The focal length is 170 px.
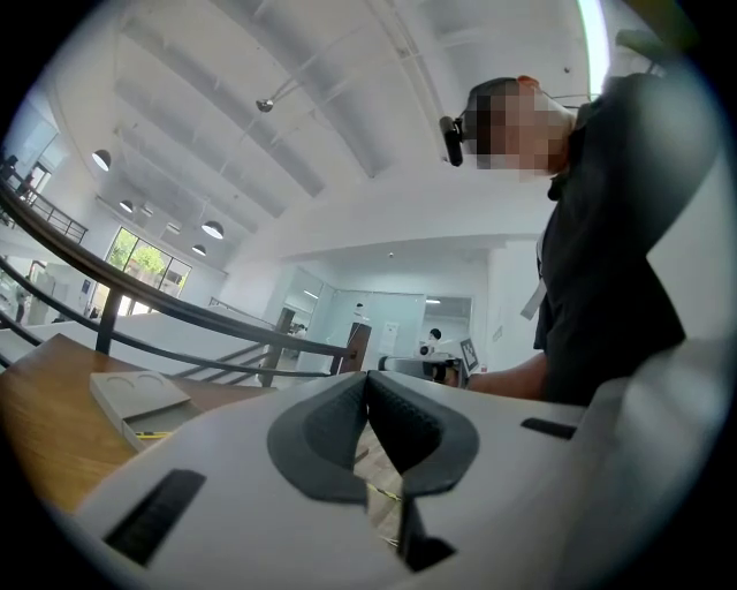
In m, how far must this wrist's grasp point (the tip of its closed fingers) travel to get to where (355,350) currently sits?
1.569

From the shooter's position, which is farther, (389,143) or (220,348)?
(389,143)

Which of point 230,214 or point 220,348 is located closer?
point 220,348

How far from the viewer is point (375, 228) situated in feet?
6.609

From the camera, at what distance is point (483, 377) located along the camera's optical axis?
268 millimetres

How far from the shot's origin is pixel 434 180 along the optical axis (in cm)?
184.4

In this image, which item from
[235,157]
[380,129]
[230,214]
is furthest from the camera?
[230,214]

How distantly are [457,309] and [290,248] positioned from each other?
3493 millimetres

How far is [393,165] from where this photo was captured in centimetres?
238.6

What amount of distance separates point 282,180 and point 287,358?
4209mm

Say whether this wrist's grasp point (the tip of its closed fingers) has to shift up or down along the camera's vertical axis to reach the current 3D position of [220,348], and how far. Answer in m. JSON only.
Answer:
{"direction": "down", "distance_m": 0.677}

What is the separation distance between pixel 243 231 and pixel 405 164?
5082 mm

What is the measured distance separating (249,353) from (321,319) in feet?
8.039

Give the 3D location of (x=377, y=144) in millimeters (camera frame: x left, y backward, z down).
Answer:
(-140, -2111, -2165)

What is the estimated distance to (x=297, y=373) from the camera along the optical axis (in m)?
1.090

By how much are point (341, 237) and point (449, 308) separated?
2592 millimetres

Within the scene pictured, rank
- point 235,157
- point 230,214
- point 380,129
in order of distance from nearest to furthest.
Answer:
point 380,129, point 235,157, point 230,214

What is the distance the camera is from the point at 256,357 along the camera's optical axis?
2.067m

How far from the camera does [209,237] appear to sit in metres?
4.433

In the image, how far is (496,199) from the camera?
1.355m

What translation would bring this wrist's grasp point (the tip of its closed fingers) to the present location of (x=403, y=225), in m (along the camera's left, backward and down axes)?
(-0.385, -1.700, -0.775)

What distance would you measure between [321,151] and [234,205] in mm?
3086

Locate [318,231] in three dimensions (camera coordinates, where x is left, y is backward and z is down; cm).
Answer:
(80.8, -270.7, -98.8)

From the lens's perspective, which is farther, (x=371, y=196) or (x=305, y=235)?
(x=305, y=235)

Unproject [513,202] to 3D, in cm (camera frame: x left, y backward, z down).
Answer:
(-138.8, -126.2, -85.1)

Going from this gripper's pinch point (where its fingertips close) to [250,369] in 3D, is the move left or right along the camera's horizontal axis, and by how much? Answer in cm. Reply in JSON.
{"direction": "left", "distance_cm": 64.6}

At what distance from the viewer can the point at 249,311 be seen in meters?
3.487
